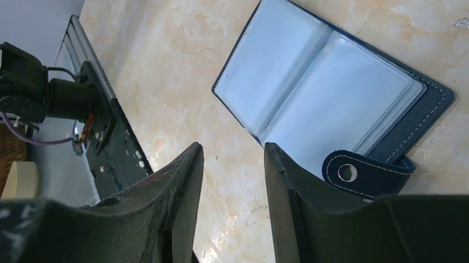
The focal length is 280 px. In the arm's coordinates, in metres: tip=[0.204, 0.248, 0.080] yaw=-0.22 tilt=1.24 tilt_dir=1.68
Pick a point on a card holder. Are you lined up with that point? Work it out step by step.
Card holder: at (384, 167)
Where the gripper would land if lowered straight down: (301, 156)
Error right in the picture ≈ 0.060 m
Error up in the picture ≈ -0.010 m
Picture right, in the arm's axes = (cos(yaw), sin(yaw)) = (cos(-0.22), sin(-0.22)) = (0.976, -0.218)
Picture up, in the arm's axes = (-sin(yaw), cos(yaw)) = (0.218, 0.976)
Move = error right · picture right + error up · picture up = 0.060 · (0.976, -0.218) + (-0.010) · (0.218, 0.976) = (0.056, -0.023) m
Goal = tip + move = (0.204, 0.248) + (0.056, -0.023) = (0.260, 0.225) m
Distance to move = √(0.056² + (-0.023)²) = 0.061 m
Lined up (within 0.02 m)? 0.061 ≥ 0.02, so no
